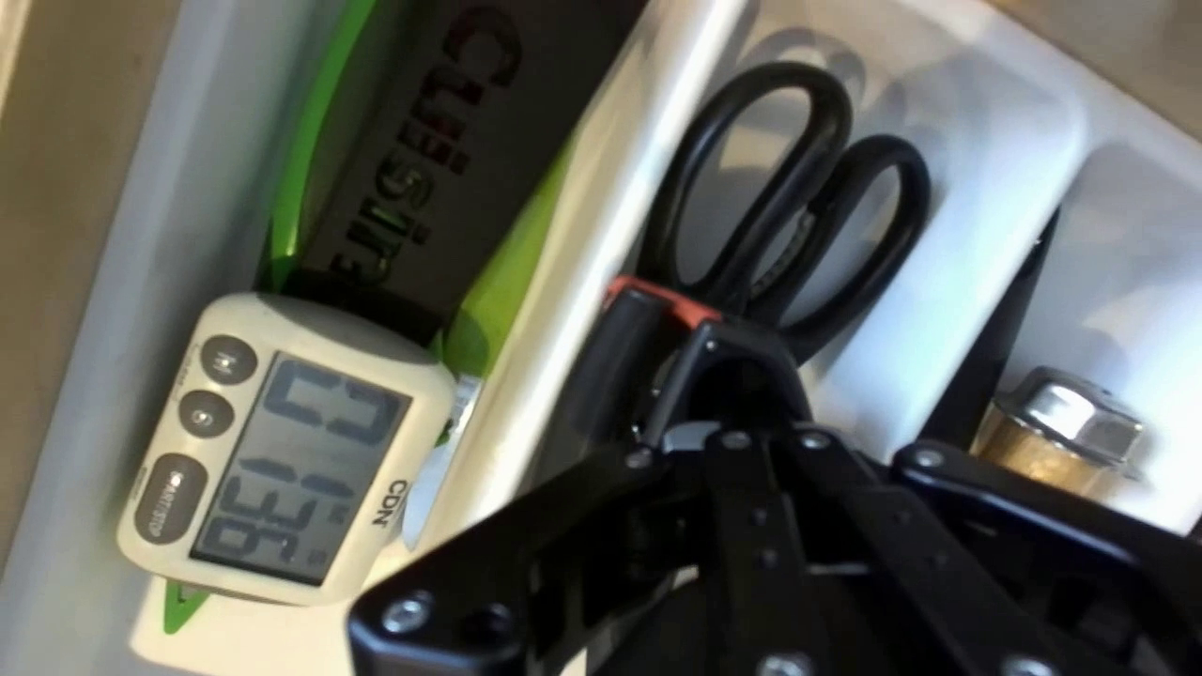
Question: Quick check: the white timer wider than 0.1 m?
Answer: No.

